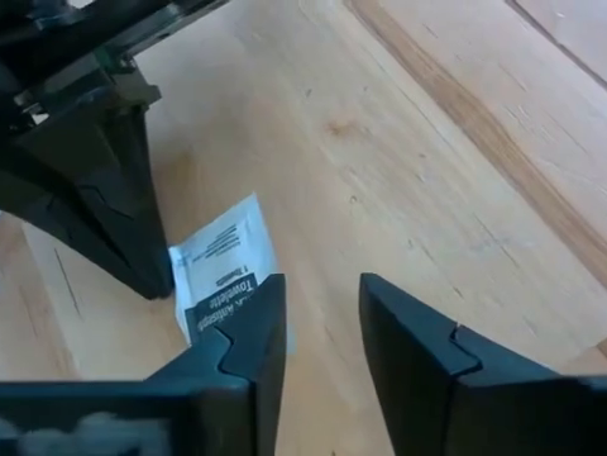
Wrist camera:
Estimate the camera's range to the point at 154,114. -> Looks like 18.4cm.
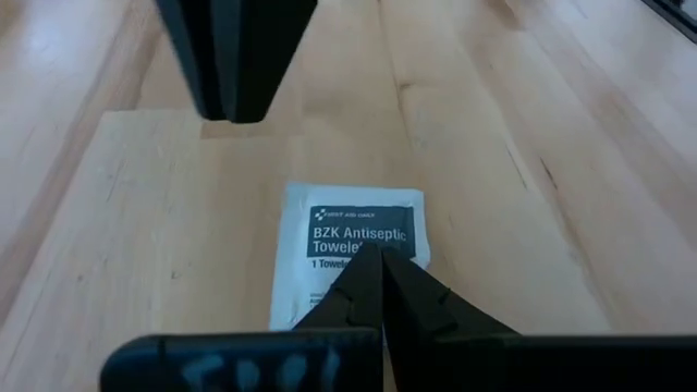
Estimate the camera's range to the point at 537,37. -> Looks like 20.4cm.
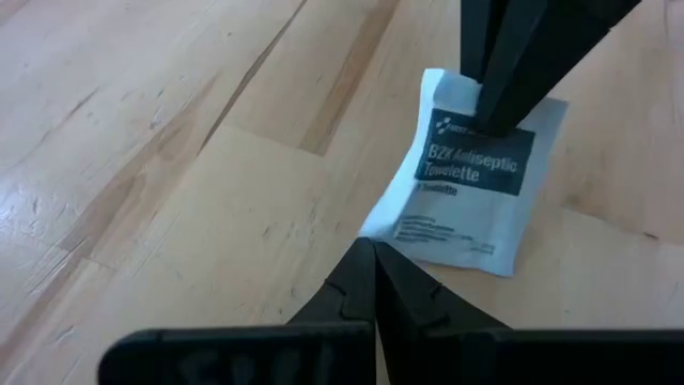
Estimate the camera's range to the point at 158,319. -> Looks like 10.0cm.
